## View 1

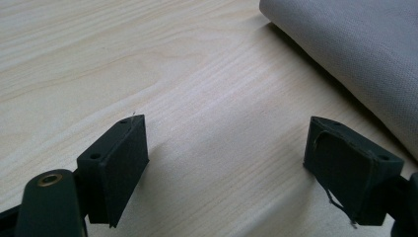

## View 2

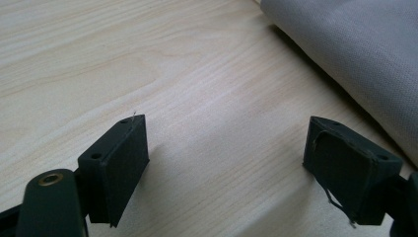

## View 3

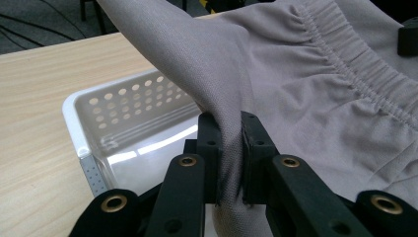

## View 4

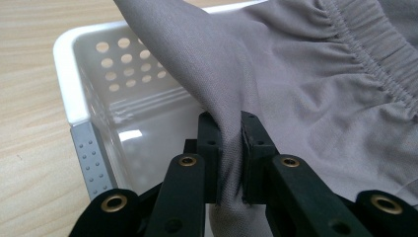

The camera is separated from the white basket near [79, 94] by 11.6 centimetres.
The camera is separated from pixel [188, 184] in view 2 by 9.8 centimetres.
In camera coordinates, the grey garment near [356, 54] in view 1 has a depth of 9.9 centimetres.
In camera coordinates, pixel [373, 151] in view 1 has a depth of 6.4 centimetres.
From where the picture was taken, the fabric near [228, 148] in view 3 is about 9.2 centimetres away.
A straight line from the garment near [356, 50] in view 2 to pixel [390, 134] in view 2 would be 4.3 centimetres long.
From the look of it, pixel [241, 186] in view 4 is 8.8 centimetres from the camera.
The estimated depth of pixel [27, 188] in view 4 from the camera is 16.1 centimetres.
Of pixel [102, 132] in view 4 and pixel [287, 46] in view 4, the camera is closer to pixel [102, 132] in view 4.
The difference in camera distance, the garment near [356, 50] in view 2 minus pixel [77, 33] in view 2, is -4.6 centimetres.
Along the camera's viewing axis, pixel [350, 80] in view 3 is 18.6 centimetres out.
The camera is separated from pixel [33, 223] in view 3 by 20.8 centimetres.
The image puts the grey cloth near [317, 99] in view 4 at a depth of 17.9 centimetres.
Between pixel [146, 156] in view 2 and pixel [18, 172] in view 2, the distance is 6.1 centimetres.
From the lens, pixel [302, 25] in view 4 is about 18.3 centimetres away.
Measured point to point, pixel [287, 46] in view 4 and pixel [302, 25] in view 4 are 2.1 centimetres apart.
